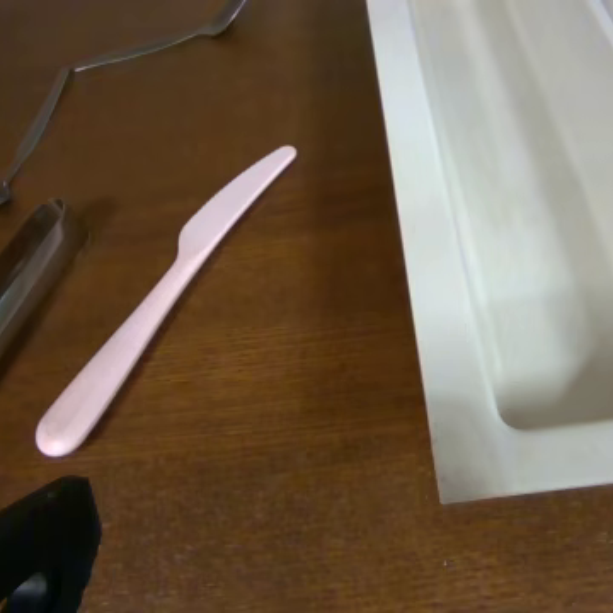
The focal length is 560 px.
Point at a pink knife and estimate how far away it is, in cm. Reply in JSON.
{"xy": [79, 407], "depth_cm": 21.8}
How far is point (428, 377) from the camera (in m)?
0.160
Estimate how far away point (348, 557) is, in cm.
17.9
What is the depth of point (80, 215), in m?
0.283
